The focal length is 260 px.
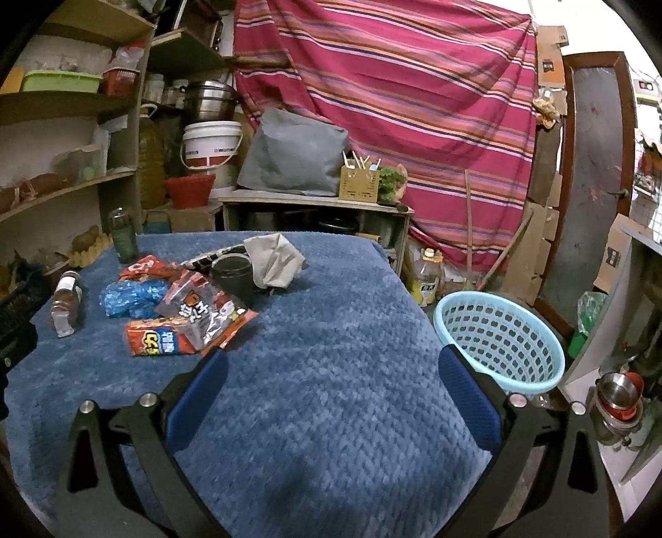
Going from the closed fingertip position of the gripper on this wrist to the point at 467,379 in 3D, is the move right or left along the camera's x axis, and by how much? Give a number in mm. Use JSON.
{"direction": "right", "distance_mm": 49}

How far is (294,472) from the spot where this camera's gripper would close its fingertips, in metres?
0.125

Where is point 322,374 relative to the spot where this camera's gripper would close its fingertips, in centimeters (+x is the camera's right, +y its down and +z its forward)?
(-1.1, 7.2, 12.5)

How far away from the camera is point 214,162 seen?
100.0 cm

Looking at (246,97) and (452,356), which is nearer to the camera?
(452,356)

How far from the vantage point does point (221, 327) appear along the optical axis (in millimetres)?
265

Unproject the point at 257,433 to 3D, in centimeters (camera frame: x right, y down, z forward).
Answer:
(-6.4, 13.8, 18.0)

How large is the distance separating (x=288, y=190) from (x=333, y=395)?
940mm

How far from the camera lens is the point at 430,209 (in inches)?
54.17

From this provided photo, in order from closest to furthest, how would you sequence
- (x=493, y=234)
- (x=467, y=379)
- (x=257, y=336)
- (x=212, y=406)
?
1. (x=467, y=379)
2. (x=212, y=406)
3. (x=257, y=336)
4. (x=493, y=234)

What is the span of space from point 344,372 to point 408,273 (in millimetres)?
1125

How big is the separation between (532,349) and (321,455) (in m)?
0.434

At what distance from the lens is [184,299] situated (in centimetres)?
26.0

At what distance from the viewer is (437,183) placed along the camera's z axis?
4.333 ft

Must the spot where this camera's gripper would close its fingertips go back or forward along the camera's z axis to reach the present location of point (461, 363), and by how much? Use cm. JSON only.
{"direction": "back", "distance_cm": 4.3}

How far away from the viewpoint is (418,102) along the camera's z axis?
1089mm

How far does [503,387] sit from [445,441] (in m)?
0.120

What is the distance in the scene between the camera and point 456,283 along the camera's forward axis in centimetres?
150.3

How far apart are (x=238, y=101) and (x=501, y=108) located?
153.1 centimetres

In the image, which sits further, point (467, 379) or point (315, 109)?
point (315, 109)

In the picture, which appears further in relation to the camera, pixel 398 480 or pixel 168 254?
pixel 168 254

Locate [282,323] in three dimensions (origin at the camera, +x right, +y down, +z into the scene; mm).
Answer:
(-66, 68, 331)

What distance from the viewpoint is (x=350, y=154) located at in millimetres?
1208

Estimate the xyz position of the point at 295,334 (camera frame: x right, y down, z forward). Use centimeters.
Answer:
(-4.6, 7.8, 31.0)

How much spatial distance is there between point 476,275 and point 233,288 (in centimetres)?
162.3

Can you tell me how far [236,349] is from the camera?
27.4 cm

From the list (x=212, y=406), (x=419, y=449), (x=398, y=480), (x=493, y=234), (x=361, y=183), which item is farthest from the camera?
(x=493, y=234)
